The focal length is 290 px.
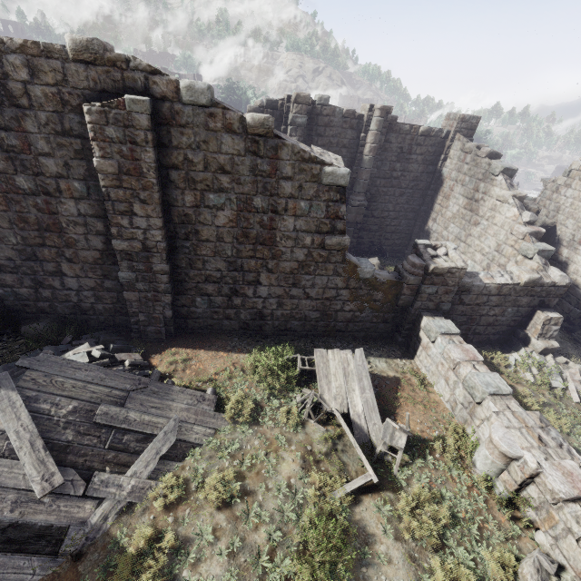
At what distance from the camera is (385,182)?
683 inches

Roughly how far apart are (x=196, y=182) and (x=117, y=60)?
272cm

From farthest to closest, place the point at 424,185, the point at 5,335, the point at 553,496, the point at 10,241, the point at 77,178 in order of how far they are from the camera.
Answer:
the point at 424,185
the point at 5,335
the point at 10,241
the point at 77,178
the point at 553,496

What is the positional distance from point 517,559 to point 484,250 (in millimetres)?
11694

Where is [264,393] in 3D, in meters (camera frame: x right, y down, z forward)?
(-0.73, 2.89, 8.16)

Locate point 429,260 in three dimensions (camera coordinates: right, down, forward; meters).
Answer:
(4.55, -0.99, 9.49)

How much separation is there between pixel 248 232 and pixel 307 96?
9393 mm

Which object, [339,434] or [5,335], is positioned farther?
[5,335]

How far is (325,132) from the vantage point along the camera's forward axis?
15570 mm

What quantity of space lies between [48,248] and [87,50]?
5.01 metres

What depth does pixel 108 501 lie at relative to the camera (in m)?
5.35

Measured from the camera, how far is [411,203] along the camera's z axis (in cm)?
1819

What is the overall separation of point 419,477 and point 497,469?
1670 mm

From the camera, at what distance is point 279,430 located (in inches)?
286

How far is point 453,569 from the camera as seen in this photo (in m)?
5.07

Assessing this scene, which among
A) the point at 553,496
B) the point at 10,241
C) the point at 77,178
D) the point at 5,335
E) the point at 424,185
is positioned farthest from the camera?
the point at 424,185

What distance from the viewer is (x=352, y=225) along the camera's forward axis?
18.0 m

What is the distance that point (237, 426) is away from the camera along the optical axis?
23.5 feet

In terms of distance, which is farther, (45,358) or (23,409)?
(45,358)

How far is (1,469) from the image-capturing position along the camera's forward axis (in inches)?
196

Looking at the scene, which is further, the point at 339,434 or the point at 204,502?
the point at 339,434

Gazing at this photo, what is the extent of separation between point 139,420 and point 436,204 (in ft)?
59.1

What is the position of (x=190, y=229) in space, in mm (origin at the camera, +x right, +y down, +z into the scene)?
(-2808, -1716, 8133)
